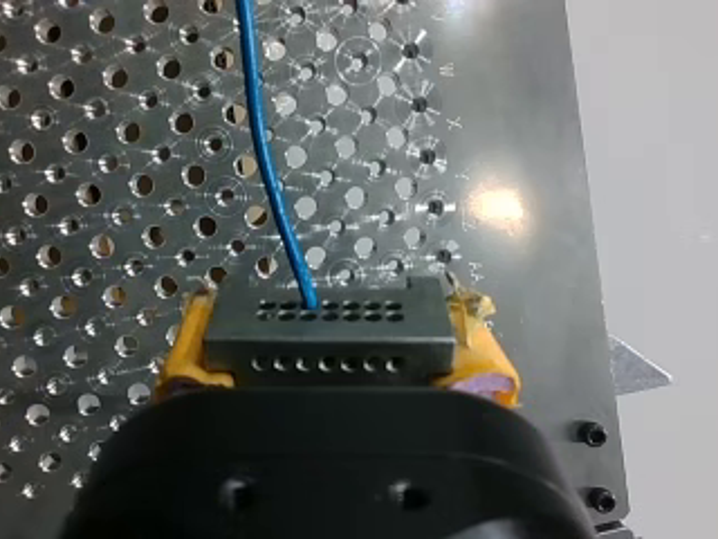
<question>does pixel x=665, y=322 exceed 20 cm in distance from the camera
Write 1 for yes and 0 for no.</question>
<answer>1</answer>
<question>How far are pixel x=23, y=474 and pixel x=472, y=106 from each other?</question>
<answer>24.2 cm</answer>
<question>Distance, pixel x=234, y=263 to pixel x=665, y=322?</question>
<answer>19.3 cm</answer>
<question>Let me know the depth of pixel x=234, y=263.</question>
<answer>27.8 cm</answer>
